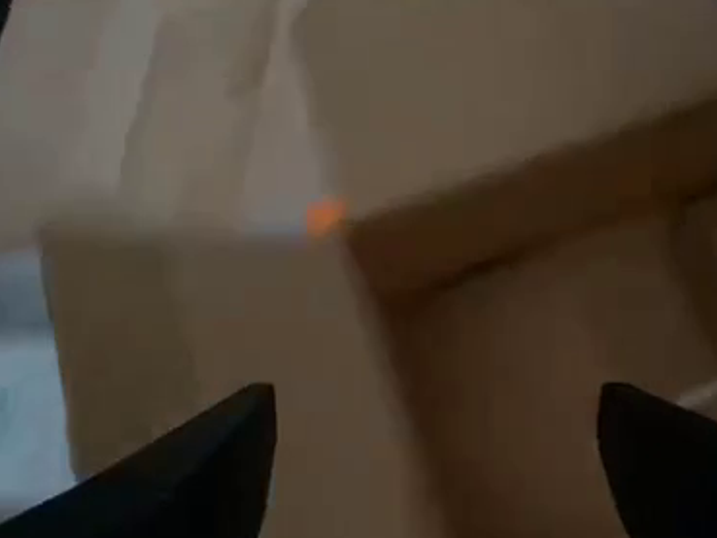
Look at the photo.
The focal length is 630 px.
- pixel (x=265, y=150) depth value (centimetres): 35.3
- pixel (x=102, y=498) range from camera (centimetres): 6.5
- pixel (x=181, y=199) range from camera (centimetres): 35.4
